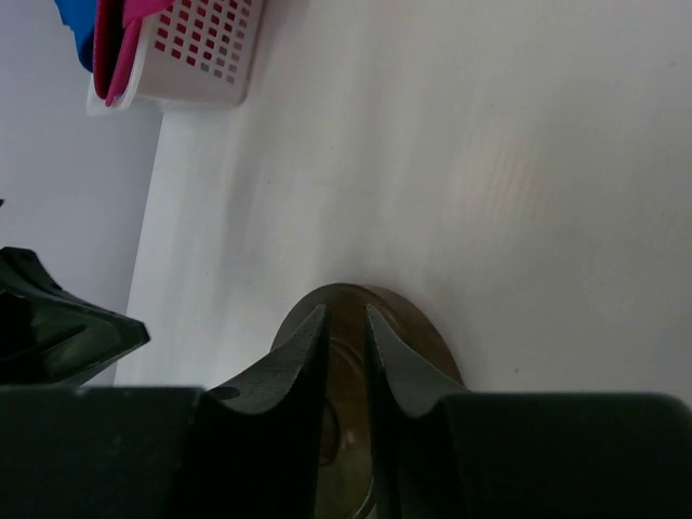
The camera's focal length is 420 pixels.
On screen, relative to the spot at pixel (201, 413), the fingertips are higher.
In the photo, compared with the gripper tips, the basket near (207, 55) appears higher.
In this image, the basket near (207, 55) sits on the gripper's left.
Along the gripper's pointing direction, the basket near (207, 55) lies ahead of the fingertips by 29.6 cm.
